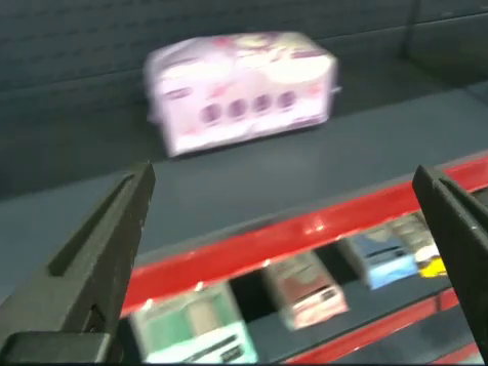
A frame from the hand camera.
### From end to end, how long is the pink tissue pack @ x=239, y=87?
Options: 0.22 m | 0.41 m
0.22 m

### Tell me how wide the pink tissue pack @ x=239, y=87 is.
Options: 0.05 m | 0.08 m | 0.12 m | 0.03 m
0.12 m

